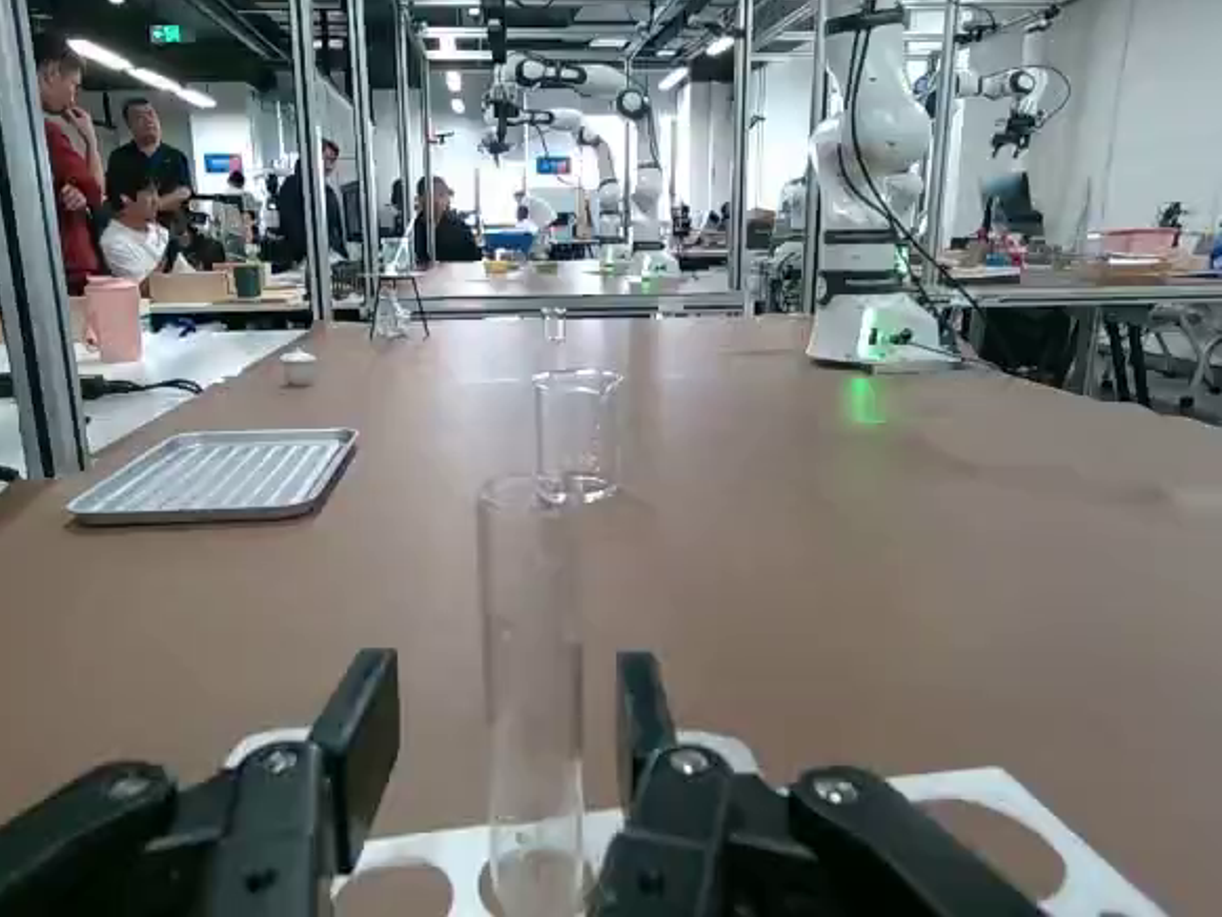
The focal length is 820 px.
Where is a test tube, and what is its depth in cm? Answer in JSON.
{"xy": [528, 543], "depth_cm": 13.2}
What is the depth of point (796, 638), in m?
0.446
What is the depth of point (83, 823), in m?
0.094
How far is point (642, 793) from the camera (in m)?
0.100
